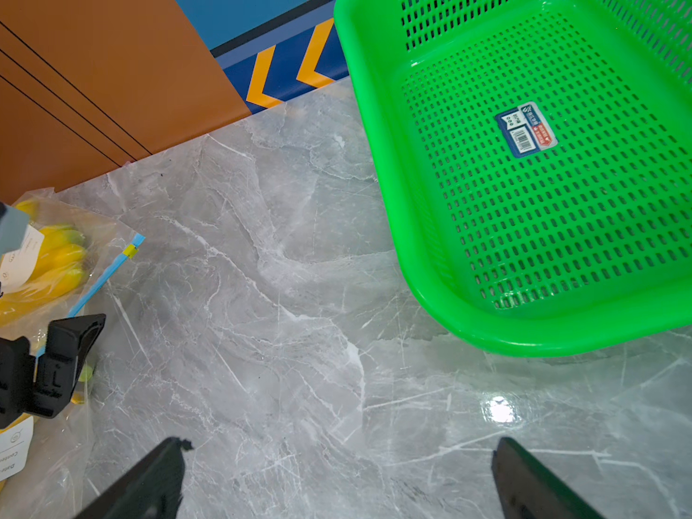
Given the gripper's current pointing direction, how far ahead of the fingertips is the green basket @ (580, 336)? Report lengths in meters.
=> 0.05 m.
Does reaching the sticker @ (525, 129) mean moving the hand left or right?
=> That's right.
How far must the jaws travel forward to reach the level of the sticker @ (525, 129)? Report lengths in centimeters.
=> Something like 25 cm.
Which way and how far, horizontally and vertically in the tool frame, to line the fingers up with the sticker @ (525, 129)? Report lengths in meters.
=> The in-plane displacement from the gripper axis to the sticker @ (525, 129) amounts to 0.17 m to the right and 0.07 m up.
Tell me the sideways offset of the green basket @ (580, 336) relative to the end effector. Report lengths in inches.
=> For the green basket @ (580, 336): 4 in to the right.
